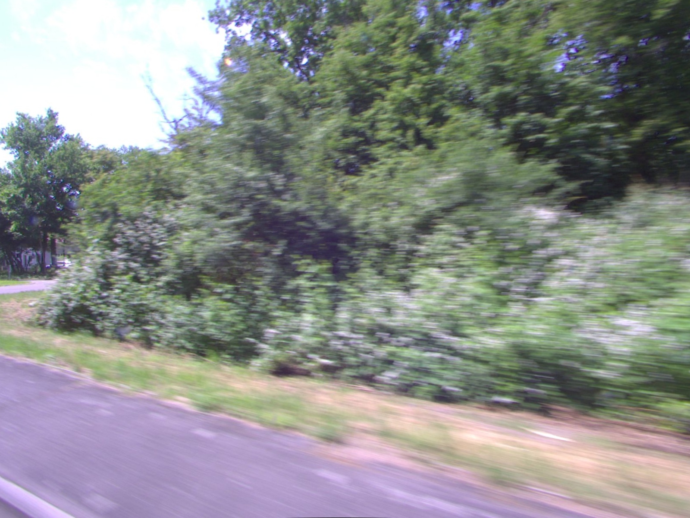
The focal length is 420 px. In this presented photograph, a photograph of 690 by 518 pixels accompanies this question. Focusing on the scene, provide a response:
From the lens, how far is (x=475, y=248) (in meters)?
8.09

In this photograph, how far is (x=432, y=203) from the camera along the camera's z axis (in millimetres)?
8991

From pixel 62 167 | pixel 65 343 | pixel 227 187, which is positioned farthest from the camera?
pixel 62 167

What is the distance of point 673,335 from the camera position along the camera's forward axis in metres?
5.76

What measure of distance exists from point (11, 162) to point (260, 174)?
146ft

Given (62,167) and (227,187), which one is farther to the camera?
(62,167)

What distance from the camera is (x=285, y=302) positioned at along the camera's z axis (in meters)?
9.08

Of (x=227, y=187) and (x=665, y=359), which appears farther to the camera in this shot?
(x=227, y=187)

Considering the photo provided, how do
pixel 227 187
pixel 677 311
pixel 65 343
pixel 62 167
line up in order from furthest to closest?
pixel 62 167
pixel 227 187
pixel 65 343
pixel 677 311

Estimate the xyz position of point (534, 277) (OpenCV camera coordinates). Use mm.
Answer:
(3249, 303, 7301)

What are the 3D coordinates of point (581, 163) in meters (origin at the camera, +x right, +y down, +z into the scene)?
(7.04, -2.74, 12.82)

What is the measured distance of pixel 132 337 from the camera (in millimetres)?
9941

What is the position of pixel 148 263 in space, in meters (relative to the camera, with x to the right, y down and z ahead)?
(-5.14, 0.11, 10.97)

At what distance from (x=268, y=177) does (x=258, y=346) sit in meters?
3.56

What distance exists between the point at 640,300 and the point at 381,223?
4911 millimetres

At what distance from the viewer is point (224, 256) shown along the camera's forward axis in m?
8.98

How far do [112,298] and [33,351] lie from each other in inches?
188

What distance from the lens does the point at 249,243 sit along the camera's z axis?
999cm

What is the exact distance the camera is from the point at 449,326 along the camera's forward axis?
6755 millimetres

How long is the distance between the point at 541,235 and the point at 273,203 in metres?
5.38

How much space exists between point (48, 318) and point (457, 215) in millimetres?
10508

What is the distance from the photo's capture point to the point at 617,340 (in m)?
5.29

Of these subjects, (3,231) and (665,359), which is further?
(3,231)
